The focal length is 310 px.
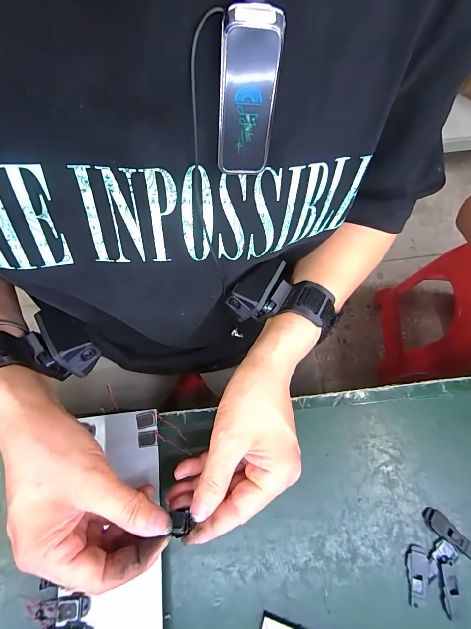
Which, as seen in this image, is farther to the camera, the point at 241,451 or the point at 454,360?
the point at 454,360

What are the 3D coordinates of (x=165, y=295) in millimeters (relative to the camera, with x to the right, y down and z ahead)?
(-54, -15, 239)

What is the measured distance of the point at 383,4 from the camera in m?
0.146

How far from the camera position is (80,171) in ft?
0.552

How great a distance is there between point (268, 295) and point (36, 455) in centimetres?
19.8

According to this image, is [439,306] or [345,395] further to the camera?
[439,306]

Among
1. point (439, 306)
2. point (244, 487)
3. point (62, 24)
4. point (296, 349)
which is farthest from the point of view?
point (439, 306)

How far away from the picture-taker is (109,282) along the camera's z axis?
0.722 feet

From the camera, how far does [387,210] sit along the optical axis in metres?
0.279

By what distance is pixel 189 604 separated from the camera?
0.246 metres

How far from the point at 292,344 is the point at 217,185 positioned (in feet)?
0.423

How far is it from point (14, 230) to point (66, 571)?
7.76 inches

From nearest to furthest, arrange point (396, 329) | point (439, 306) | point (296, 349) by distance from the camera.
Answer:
point (296, 349)
point (396, 329)
point (439, 306)

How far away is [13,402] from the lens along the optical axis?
0.650 ft

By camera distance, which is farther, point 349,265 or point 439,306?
point 439,306

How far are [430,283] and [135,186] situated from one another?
3.789ft

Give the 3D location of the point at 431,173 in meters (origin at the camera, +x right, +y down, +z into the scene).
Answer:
(0.171, -0.123, 0.271)

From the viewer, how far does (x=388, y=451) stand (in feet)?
0.922

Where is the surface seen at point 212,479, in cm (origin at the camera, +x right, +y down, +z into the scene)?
(-1.6, 11.3, 21.2)

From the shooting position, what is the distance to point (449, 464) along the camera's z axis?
0.906ft

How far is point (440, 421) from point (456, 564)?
0.359 feet

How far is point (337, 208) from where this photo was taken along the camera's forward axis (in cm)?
22.9

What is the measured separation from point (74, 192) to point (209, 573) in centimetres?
30.0
